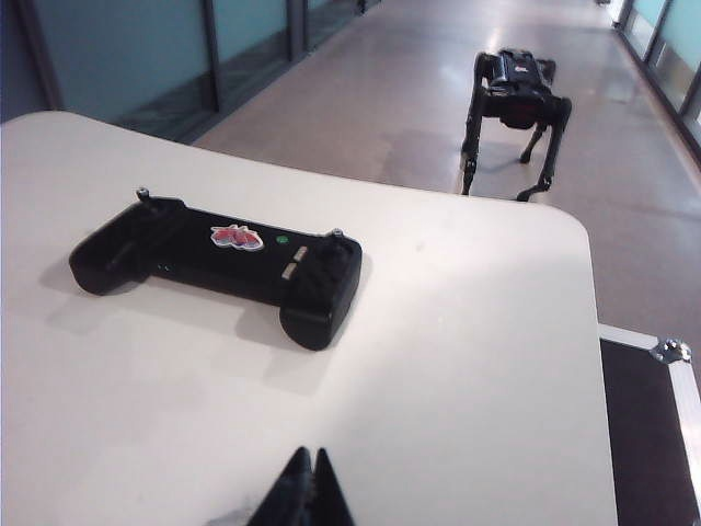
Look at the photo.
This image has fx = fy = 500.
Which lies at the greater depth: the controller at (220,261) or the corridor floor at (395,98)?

the corridor floor

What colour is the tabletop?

Off-white

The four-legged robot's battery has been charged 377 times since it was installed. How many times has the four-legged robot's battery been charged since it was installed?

The four-legged robot's battery has been charged 377 times.

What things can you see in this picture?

There is a handheld controller with a sticker on a table, a four-legged robot on the corridor floor, a metal-edged case, glass panels along the walls and the tips of a gripper.

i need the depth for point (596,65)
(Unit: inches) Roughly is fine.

about 135 in

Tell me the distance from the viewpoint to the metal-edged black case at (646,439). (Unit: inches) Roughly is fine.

about 21 in

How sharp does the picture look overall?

Slightly soft and grainy

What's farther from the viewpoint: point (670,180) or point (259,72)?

point (259,72)

